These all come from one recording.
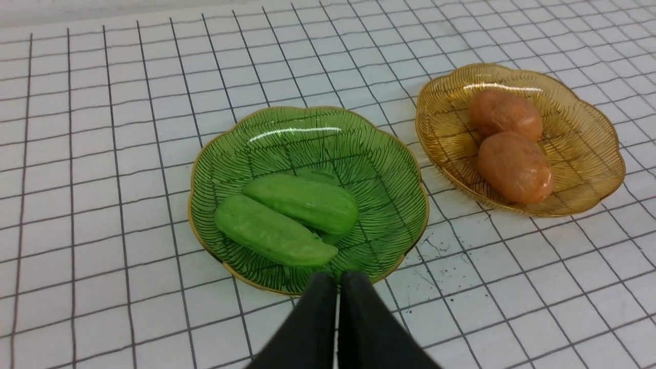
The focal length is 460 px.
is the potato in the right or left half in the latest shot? Right.
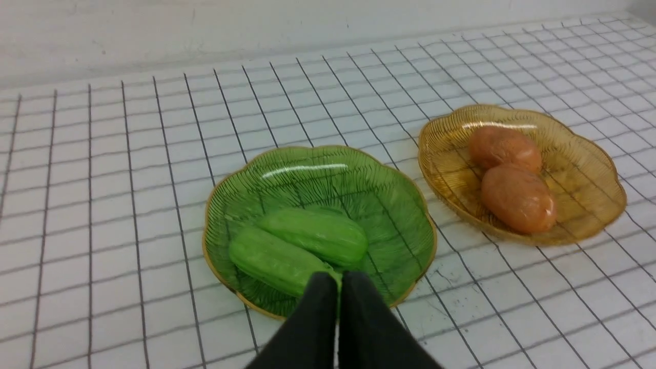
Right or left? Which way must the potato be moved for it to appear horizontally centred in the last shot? Left.
